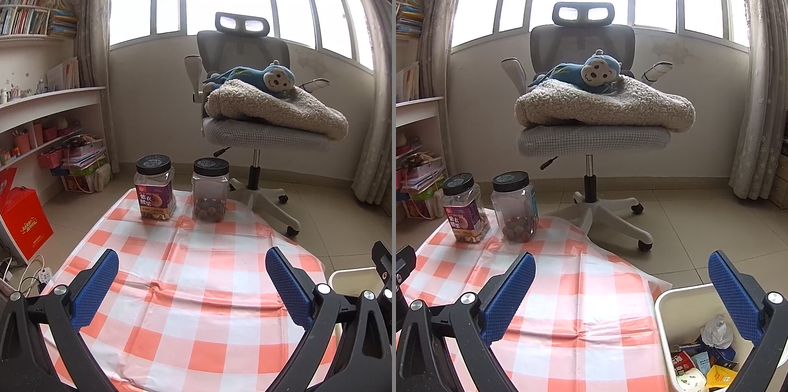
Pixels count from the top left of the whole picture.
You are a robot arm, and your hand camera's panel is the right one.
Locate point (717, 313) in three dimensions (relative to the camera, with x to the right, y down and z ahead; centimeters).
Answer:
(26.8, 26.6, 36.1)

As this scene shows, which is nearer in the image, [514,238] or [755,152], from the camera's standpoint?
[514,238]

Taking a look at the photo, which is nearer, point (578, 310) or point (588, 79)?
point (578, 310)

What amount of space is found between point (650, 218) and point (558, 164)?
677 millimetres

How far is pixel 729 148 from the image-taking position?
1.28 m

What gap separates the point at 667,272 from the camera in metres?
0.73

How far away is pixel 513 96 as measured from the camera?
3.867 ft

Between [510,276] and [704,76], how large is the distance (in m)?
1.49

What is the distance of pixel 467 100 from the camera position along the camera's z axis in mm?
1165

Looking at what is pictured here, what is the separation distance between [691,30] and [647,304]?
1524 mm

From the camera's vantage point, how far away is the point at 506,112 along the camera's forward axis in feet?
4.00

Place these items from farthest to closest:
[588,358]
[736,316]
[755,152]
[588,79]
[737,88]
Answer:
[737,88], [755,152], [588,79], [588,358], [736,316]

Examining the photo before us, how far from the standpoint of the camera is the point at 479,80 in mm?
1120

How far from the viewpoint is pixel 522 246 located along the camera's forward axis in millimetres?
501

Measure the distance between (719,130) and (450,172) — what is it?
1.90 metres

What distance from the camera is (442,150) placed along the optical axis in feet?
3.91

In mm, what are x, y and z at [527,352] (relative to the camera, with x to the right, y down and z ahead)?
(-111, 240, 256)
